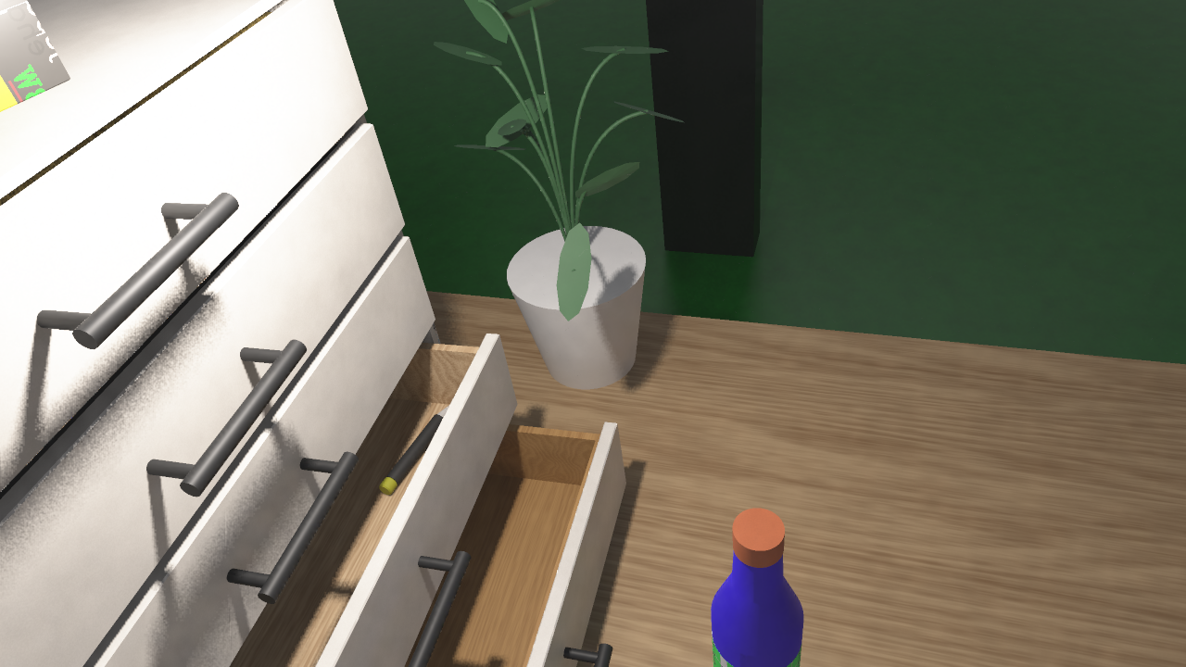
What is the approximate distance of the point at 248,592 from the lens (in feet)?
1.614

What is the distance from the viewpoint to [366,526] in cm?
66.8

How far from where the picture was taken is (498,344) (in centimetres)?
69.8

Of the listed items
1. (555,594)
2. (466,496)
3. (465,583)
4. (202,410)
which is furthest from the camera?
(465,583)

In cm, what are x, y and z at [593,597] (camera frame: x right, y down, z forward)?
(0.0, 22.6, 69.9)

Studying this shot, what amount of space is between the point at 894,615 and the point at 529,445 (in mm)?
349

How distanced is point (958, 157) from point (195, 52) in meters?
2.391

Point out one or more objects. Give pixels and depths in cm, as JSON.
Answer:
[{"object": "bottle", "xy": [757, 599], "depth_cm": 49.7}]

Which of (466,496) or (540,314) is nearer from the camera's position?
(466,496)

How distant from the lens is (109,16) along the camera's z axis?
0.495 metres

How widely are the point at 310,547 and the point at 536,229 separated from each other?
1800 mm

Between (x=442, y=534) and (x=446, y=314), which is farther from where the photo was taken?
(x=446, y=314)

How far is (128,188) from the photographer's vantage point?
386mm

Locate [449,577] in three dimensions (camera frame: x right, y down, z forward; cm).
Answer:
(-9.9, 16.9, 56.5)

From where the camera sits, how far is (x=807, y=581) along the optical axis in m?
0.702

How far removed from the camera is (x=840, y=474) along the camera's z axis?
782 mm

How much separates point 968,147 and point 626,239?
195.2 centimetres

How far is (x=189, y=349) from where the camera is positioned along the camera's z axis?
431 mm
